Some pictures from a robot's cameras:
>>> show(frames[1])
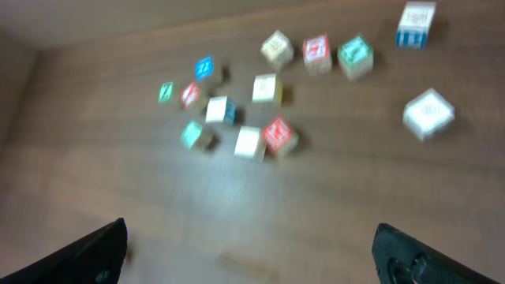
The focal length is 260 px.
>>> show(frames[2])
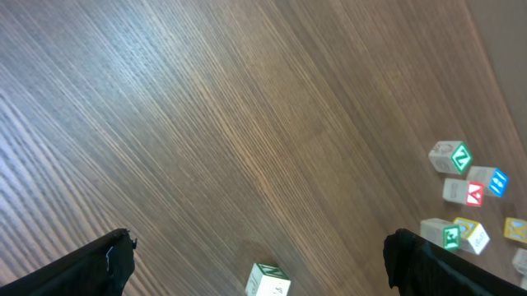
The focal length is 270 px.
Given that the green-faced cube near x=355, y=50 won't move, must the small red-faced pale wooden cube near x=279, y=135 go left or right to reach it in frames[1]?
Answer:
right
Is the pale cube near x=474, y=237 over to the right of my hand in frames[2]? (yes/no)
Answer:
yes
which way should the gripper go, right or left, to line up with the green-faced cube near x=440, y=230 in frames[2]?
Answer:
right
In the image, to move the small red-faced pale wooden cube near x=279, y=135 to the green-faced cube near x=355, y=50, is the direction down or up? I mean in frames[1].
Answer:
up
